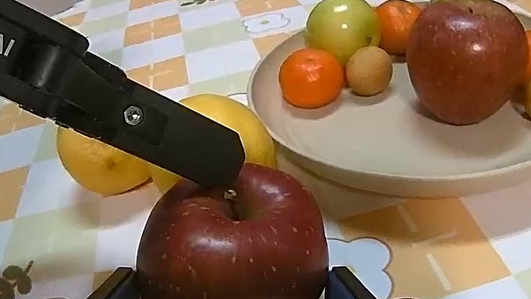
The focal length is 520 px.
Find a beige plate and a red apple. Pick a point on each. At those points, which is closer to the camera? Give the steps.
Beige plate: at (393, 152), depth: about 24.4 cm
Red apple: at (232, 262), depth: about 12.5 cm
Comparison: 12.5 < 24.4
Answer: red apple
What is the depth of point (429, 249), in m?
0.19
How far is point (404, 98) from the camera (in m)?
0.28
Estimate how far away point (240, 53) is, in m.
0.38
